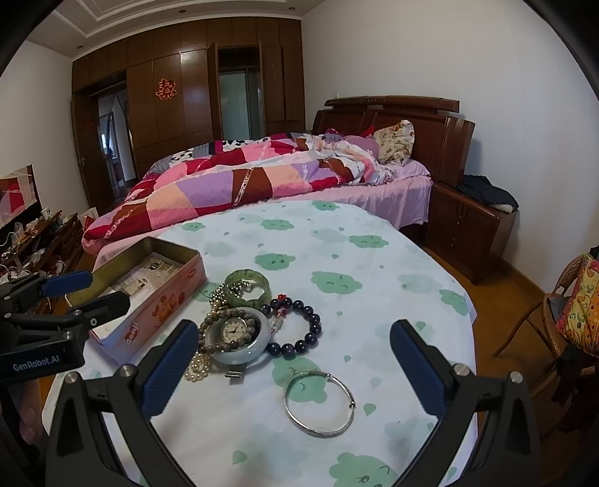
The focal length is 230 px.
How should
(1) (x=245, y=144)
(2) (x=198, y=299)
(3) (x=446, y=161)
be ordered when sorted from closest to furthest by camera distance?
(2) (x=198, y=299) → (3) (x=446, y=161) → (1) (x=245, y=144)

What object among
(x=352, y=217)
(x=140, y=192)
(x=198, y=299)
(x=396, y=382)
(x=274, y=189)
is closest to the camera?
(x=396, y=382)

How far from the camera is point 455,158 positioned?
1.15 m

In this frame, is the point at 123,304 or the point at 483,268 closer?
the point at 123,304

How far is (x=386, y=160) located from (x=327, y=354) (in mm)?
1492

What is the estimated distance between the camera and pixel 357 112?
78.34 inches

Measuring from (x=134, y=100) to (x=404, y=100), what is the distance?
3222 mm

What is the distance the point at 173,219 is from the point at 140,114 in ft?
8.95

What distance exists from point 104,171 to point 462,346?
4.43 m

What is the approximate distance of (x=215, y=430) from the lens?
13.7 cm

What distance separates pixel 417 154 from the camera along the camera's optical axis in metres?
1.41

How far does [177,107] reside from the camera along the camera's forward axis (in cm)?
242.0

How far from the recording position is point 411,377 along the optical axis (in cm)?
7.5

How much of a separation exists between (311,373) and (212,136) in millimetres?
3374

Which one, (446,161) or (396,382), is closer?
(396,382)

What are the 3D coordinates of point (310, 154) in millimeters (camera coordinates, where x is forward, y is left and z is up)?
(1310, -66, 536)

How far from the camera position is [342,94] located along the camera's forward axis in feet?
7.62

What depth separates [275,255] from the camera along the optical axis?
0.38 meters

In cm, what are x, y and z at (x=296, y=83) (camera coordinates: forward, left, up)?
(293.3, 2.1, 247.6)

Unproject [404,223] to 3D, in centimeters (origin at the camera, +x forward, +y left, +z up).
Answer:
(128.6, -63.0, 12.5)

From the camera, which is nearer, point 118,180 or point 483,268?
point 483,268

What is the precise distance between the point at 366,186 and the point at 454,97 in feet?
3.55

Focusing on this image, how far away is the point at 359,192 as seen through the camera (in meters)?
1.13
